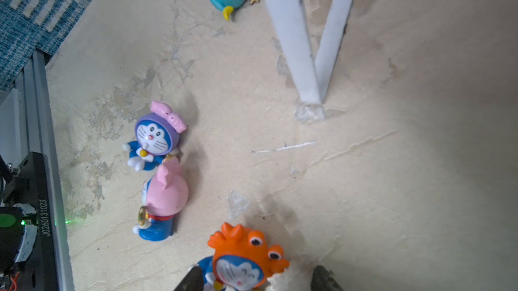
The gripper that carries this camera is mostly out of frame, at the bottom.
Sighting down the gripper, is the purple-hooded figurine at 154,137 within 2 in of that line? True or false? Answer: false
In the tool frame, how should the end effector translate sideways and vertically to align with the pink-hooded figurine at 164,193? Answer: left: 0.056 m / up: 0.021 m
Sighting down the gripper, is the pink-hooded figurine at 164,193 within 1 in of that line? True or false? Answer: false
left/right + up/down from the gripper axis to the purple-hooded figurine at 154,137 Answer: left: 0.069 m / up: 0.046 m
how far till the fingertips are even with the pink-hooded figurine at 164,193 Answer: 0.039 m
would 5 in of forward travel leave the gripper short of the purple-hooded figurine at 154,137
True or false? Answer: false
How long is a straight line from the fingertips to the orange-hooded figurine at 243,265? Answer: 0.014 m
